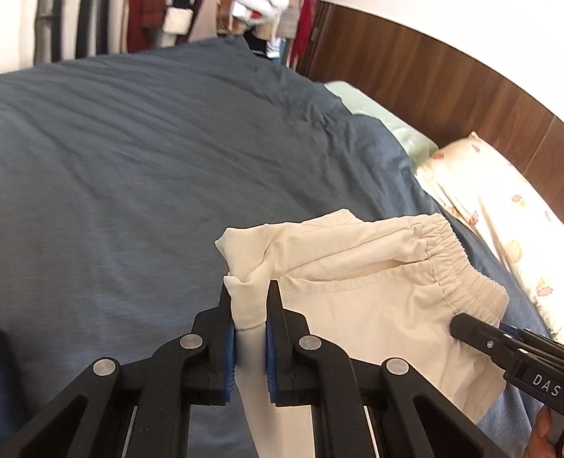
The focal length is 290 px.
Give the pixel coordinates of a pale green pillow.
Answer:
(392, 124)

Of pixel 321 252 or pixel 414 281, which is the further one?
pixel 414 281

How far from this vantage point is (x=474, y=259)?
0.502m

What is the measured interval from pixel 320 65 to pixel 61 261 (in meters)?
1.496

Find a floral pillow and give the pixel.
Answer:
(507, 221)

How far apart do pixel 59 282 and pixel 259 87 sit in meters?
0.837

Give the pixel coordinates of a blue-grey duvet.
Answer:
(114, 161)

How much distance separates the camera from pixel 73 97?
56.6cm

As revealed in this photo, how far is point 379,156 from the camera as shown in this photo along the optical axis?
67.3 cm

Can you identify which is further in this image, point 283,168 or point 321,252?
point 283,168

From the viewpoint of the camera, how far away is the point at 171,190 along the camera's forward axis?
0.434m

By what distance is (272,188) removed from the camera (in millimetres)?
518

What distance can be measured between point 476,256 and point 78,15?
1.818 meters

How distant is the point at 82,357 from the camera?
0.222 metres

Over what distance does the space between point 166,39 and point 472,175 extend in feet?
4.341

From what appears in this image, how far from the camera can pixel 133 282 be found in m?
0.305

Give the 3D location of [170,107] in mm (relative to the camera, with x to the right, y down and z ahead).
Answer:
(-281, -313, 642)

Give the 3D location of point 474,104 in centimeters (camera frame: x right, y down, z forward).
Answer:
(69.3, -42.1, 76.3)

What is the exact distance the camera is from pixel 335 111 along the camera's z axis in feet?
2.549

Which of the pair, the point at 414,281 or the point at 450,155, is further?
the point at 450,155

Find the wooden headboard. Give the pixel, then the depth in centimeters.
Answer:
(461, 78), 77.0 centimeters
